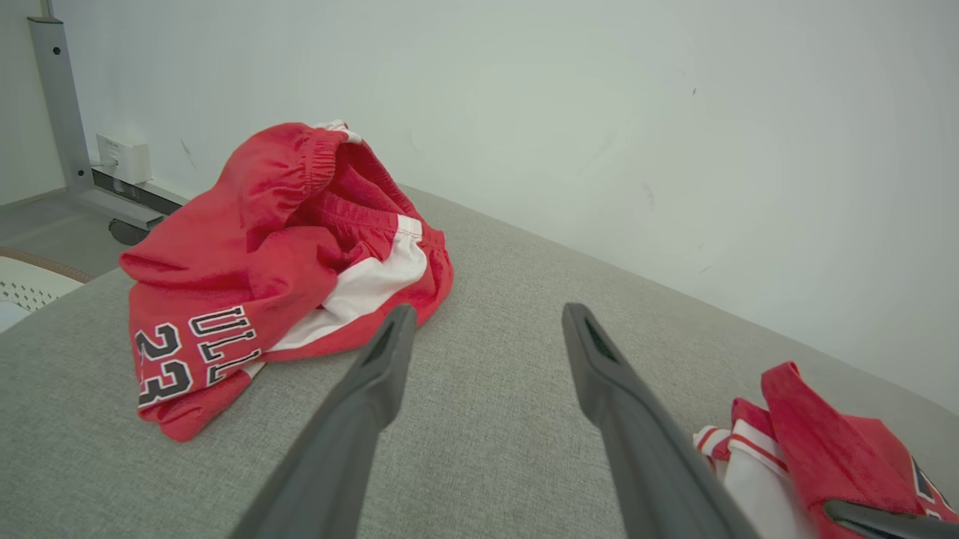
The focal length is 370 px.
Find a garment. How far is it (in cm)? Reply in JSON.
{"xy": [274, 270], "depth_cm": 18.6}
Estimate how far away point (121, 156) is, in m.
0.731
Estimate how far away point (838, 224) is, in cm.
58.3
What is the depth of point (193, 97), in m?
0.688
